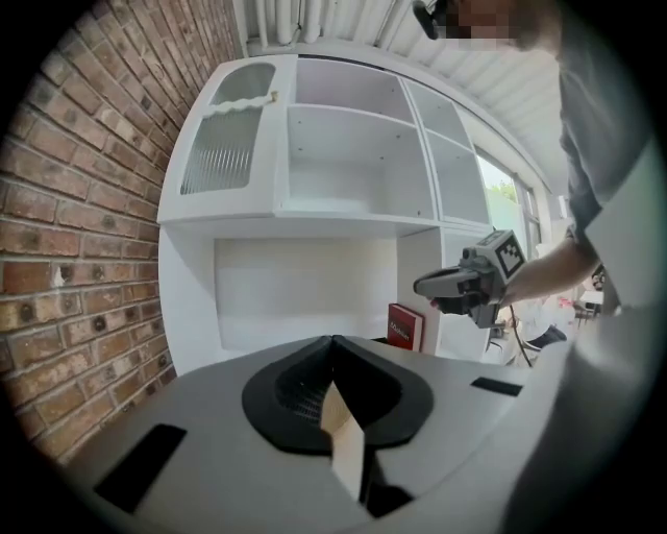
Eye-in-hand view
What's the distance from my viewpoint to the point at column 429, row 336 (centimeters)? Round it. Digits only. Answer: 38
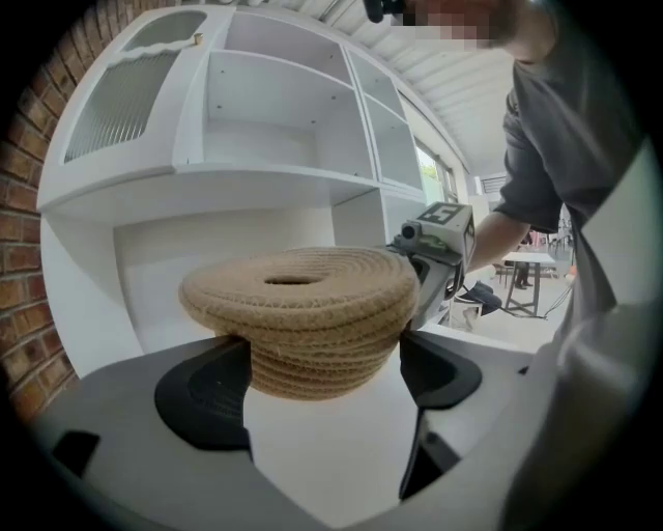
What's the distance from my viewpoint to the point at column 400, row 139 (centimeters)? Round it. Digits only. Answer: 50
